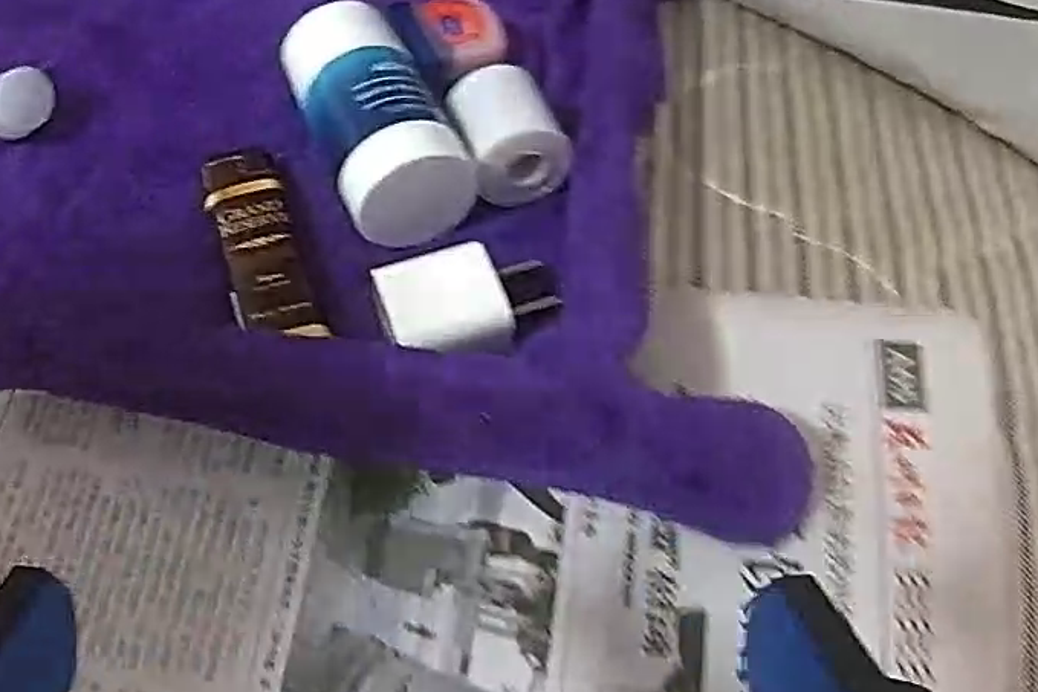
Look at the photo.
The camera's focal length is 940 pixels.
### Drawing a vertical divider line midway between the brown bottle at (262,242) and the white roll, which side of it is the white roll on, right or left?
right

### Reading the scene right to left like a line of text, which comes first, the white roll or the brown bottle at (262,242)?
the white roll

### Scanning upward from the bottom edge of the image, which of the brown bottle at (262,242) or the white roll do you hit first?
the brown bottle

